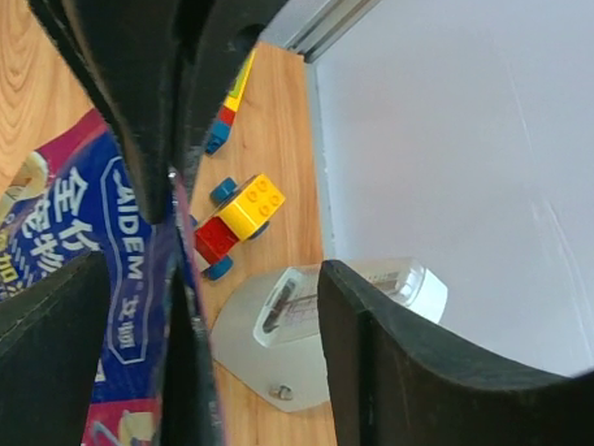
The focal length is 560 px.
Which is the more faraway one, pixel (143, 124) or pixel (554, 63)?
pixel (554, 63)
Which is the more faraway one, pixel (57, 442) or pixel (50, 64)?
pixel (50, 64)
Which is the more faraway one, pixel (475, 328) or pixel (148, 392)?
pixel (475, 328)
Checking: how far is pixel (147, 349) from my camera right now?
16.7 cm
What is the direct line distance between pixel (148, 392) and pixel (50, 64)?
42.9 cm
